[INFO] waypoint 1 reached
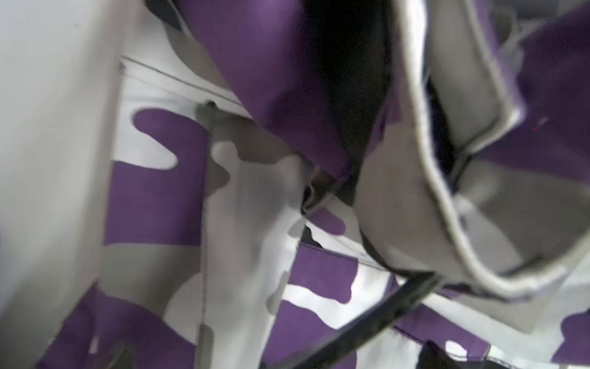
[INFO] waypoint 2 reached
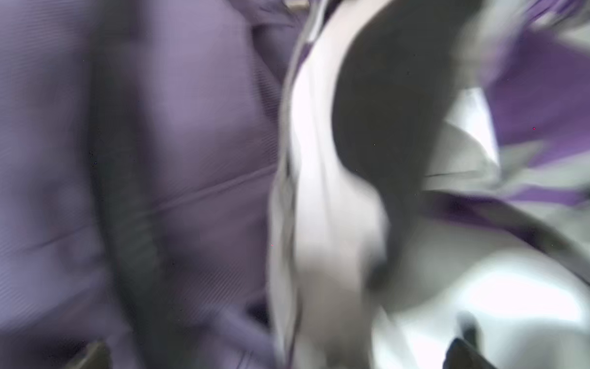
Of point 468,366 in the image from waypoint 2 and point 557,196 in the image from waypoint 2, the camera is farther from point 557,196 in the image from waypoint 2.
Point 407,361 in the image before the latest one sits 7.4 inches from the camera.
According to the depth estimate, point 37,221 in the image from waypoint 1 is 8.7 inches from the camera.
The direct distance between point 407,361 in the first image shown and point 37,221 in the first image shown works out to 9.9 inches.
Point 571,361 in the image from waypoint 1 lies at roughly 6.0 inches from the camera.
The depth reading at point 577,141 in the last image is 5.2 inches.
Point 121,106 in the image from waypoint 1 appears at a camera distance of 6.6 inches.
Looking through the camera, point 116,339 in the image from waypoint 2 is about 4.9 inches away.
